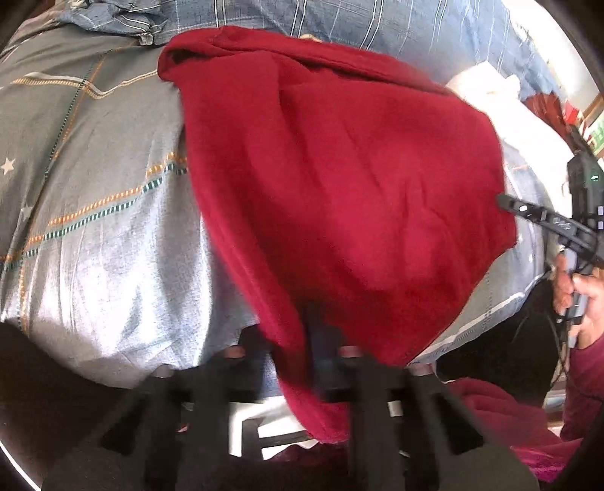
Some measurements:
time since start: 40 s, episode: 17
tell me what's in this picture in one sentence a piece of red fabric is spread over a grey-blue, denim-look bed cover, with dark blurry gripper jaws at the bottom and a hand holding another gripper on the right.
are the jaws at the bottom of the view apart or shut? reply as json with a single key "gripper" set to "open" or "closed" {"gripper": "open"}
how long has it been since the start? it's been 40 seconds since the start.
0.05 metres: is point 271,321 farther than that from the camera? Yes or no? Yes.
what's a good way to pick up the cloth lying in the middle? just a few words pinch an edge and lift gently
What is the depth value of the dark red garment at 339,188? Estimated at 0.133 metres.
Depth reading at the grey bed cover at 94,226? It's roughly 0.111 metres from the lens.
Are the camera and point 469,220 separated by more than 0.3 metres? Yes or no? No.
